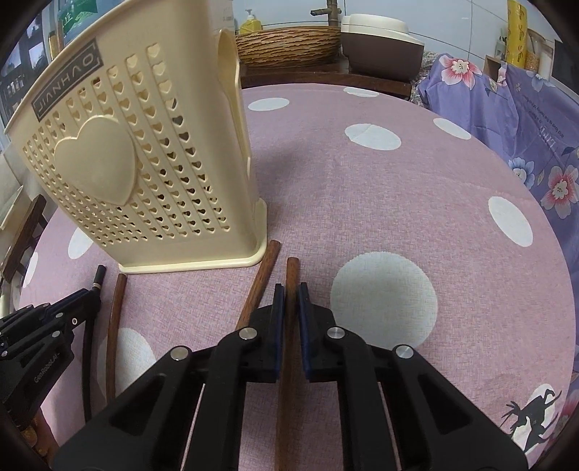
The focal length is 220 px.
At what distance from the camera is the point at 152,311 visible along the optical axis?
128 mm

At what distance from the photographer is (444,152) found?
21.5 cm

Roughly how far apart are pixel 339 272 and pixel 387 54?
566mm

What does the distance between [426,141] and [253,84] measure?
53.4 cm

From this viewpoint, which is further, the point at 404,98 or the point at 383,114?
the point at 404,98

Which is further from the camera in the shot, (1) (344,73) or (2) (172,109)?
(1) (344,73)

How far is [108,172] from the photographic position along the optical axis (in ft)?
0.240

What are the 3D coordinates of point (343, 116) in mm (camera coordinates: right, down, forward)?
(75, -167, 278)

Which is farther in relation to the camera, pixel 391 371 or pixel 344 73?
pixel 344 73

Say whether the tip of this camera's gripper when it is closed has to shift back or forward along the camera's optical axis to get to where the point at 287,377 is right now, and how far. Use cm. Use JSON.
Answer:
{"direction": "back", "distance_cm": 2.9}

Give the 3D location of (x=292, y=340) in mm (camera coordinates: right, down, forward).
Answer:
(2, 58, 112)

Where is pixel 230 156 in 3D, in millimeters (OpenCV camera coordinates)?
(-25, -32, 86)

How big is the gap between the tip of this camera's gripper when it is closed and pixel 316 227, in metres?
0.055

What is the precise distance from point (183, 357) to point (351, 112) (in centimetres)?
33.9

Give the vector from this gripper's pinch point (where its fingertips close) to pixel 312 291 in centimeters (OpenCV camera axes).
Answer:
(1.2, -0.2, 0.1)

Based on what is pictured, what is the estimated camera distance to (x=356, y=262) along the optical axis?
0.140 m

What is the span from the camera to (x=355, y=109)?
29.6cm

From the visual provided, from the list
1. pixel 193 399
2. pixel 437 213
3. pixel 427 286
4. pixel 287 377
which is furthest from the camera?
pixel 437 213

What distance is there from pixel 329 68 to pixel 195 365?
718mm

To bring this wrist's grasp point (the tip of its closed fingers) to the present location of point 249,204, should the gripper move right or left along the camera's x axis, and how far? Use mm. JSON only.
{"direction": "left", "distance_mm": 23}

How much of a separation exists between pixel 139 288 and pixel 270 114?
28.6 cm

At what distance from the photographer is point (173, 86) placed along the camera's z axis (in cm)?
5.3

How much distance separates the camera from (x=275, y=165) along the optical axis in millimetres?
212

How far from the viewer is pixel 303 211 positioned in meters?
0.171

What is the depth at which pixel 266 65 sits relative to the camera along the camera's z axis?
0.542 m

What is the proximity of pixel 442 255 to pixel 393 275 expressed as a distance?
46mm

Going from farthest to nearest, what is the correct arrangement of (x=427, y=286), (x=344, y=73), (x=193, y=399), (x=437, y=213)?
(x=344, y=73) > (x=437, y=213) > (x=427, y=286) > (x=193, y=399)
